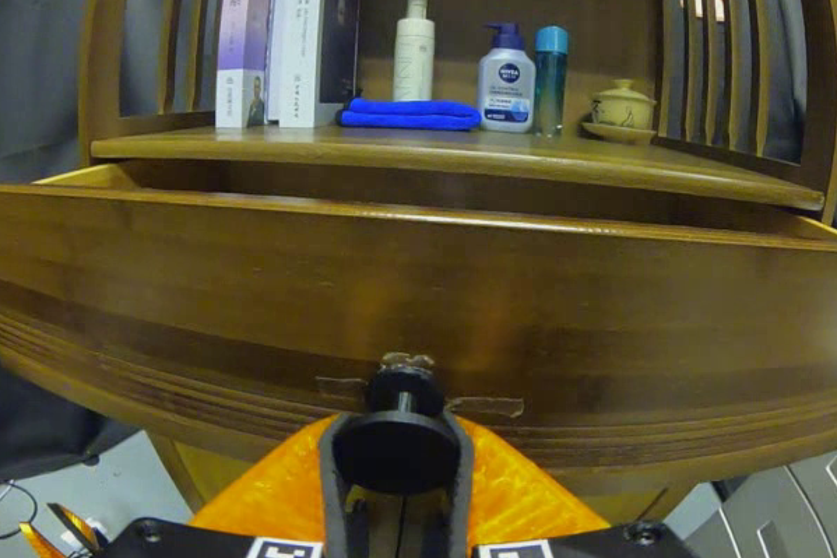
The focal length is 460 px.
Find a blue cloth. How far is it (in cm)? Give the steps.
Location: (438, 115)
Edge pixels: (343, 112), (478, 116)
Span in the image = √((478 - 343)² + (116 - 112)²) = 135 px
Physical span ≈ 12.8 cm
Depth = focal length × physical span / span in the image = 460 × 12.8 / 135 = 43.6 cm
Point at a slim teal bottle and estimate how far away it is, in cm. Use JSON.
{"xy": [549, 38], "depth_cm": 42.5}
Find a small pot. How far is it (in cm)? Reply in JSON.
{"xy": [618, 105], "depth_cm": 44.1}
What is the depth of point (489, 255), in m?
0.133
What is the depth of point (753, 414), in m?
0.149
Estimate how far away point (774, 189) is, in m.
0.222
